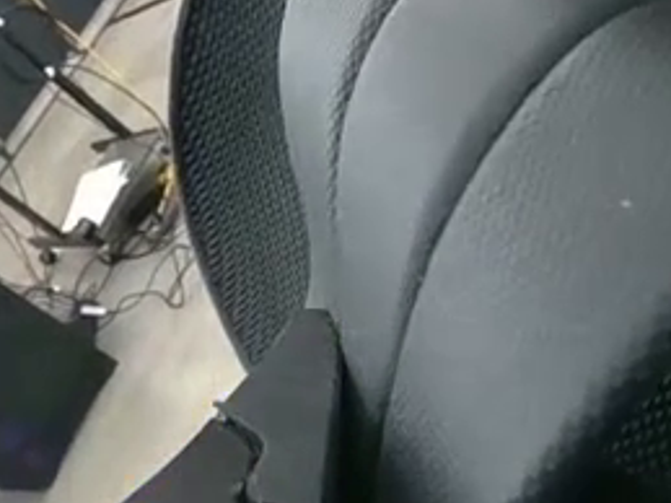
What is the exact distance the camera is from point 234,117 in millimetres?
132

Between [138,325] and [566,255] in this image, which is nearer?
[566,255]

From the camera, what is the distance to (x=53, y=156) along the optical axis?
3996 mm

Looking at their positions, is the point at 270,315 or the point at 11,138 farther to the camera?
the point at 11,138

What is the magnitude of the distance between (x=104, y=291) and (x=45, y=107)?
2060 mm

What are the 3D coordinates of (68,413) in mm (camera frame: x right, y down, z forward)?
(-814, 490, 2522)

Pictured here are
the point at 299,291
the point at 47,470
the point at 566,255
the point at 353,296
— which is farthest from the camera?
the point at 47,470

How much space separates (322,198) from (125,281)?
9.580ft

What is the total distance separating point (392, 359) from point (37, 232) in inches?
132.46

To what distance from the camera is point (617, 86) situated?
6.4 centimetres

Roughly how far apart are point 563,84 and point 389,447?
34 mm

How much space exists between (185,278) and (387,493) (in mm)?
2632

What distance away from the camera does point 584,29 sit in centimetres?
6.9

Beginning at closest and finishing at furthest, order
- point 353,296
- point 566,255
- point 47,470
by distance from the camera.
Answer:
point 566,255
point 353,296
point 47,470

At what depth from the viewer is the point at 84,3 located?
16.459 feet

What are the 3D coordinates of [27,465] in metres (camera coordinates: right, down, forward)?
(-0.905, 0.624, 2.425)

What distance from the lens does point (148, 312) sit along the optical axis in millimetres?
2695

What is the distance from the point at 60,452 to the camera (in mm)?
2494

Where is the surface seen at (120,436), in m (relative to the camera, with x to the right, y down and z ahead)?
(-0.622, 0.531, 2.403)

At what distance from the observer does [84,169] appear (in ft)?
11.73

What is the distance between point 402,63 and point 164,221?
292.8 cm

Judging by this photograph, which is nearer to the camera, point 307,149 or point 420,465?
point 420,465

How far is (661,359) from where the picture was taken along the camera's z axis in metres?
0.05
